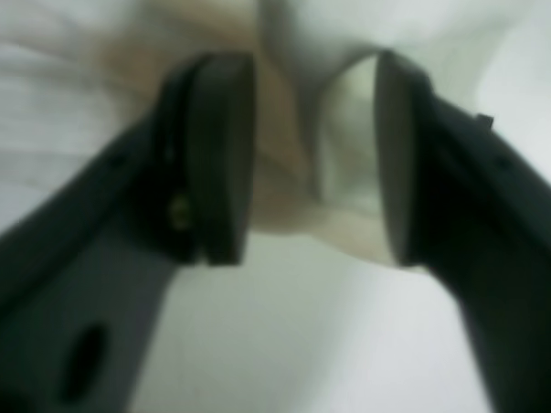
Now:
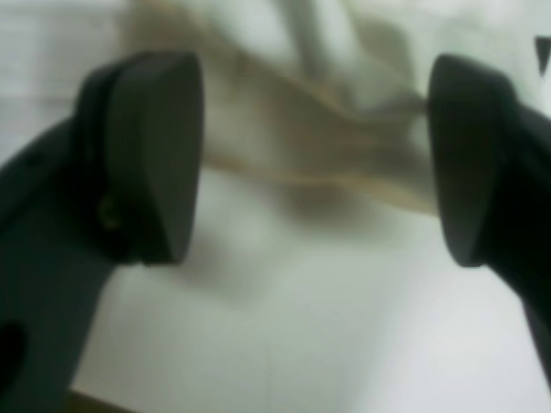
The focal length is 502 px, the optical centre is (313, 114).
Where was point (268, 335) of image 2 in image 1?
[185, 314]
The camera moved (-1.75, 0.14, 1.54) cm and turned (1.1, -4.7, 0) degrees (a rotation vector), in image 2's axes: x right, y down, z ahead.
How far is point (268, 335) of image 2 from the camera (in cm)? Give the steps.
In image 1: (185, 314)
Lens distortion: small
Without the rotation = (185, 314) rotated by (-1.1, 4.7, 0) degrees = (227, 322)
Disparity in x = 227 - 268 = -41 px
Pixels from centre = 227 - 313 = -86 px
Depth = (focal length * move right - pixels from centre * move ahead) / disparity = (502 * (-1.75) - (-86) * 1.54) / (-41) = (-878.5 - (-132.44)) / (-41) = -746.06 / (-41) = 18.2 cm
